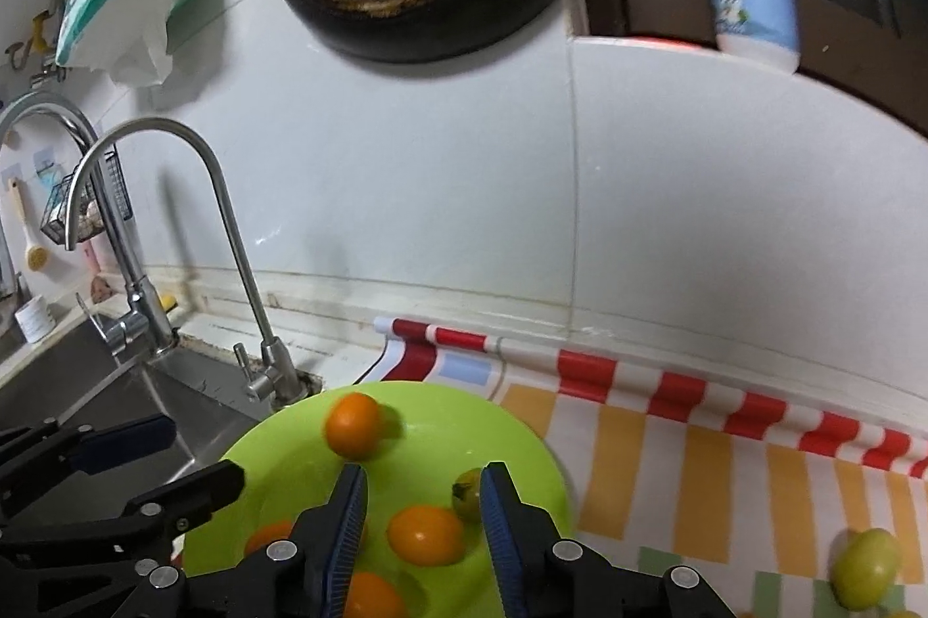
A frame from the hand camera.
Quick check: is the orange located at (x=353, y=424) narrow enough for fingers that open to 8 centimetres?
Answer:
yep
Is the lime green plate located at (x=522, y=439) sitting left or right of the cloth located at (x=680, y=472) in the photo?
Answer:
left
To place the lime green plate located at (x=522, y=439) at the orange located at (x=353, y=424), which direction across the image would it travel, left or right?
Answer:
left
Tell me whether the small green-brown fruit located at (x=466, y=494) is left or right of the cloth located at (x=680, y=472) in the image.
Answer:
left
